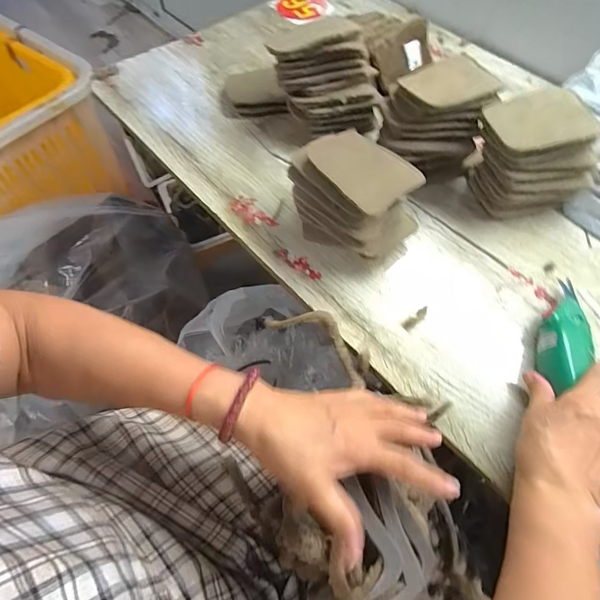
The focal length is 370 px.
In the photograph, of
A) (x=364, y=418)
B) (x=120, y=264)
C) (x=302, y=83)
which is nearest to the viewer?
(x=364, y=418)

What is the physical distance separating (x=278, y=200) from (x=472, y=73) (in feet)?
0.907

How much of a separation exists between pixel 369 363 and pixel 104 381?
24.1 cm

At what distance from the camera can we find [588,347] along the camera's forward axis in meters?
0.367

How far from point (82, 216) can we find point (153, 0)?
209.7 cm

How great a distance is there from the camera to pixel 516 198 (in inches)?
17.57

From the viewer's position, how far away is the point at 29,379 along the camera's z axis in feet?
0.947

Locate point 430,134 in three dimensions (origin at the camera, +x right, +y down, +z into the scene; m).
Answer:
(0.165, -0.209, 0.469)

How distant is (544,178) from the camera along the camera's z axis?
429mm

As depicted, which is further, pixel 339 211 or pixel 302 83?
pixel 302 83

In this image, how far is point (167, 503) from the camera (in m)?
0.337

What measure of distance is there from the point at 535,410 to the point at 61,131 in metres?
1.091

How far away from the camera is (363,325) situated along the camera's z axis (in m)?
0.417

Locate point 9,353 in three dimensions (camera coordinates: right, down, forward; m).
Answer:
(-0.202, 0.038, 0.269)

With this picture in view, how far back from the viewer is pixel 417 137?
0.470 metres

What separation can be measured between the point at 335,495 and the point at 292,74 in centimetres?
49.7

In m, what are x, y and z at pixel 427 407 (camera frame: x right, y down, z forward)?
(0.125, 0.105, 0.358)

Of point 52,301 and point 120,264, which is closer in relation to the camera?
point 52,301

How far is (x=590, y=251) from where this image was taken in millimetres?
467

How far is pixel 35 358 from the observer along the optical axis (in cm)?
28.3

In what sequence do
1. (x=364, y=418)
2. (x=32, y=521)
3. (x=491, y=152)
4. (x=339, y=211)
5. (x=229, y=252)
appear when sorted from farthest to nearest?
(x=229, y=252) → (x=491, y=152) → (x=339, y=211) → (x=364, y=418) → (x=32, y=521)

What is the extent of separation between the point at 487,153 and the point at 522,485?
376mm

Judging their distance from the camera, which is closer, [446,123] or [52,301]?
[52,301]
